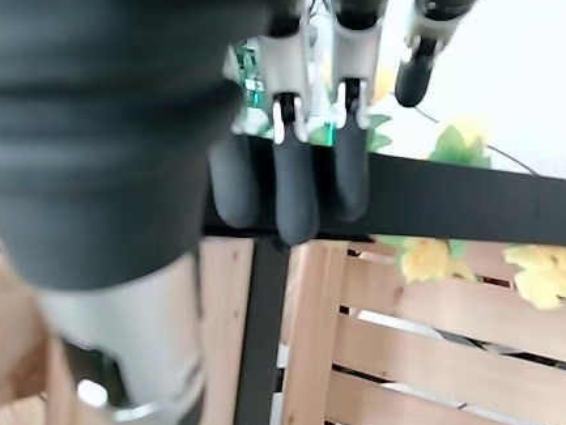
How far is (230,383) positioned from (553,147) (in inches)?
37.36

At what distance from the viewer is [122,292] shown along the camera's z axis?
6.1 centimetres

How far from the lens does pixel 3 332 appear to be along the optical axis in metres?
0.081

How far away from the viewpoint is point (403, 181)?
13.7cm

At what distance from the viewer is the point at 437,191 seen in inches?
5.59

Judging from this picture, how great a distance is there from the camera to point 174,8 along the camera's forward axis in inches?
1.79

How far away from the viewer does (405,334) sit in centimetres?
44.6

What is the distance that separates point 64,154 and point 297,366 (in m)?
0.363

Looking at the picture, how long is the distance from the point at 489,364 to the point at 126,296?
0.446m

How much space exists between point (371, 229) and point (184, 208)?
0.089 m

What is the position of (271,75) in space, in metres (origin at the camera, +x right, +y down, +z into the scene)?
(-0.003, -0.040, 0.121)

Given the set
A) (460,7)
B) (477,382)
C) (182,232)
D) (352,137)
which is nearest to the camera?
(182,232)

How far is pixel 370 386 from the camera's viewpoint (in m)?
0.455

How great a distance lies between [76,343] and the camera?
0.217ft

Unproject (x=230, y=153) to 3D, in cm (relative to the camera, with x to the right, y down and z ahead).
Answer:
(-1.5, -1.7, 12.0)

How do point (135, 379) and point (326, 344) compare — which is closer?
point (135, 379)

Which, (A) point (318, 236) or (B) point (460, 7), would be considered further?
(A) point (318, 236)

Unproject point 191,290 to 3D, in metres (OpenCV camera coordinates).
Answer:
(-0.016, 0.014, 0.071)

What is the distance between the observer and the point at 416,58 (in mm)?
133

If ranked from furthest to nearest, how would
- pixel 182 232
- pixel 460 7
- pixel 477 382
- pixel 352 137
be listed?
pixel 477 382 > pixel 352 137 > pixel 460 7 > pixel 182 232

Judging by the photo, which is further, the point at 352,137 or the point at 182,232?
the point at 352,137
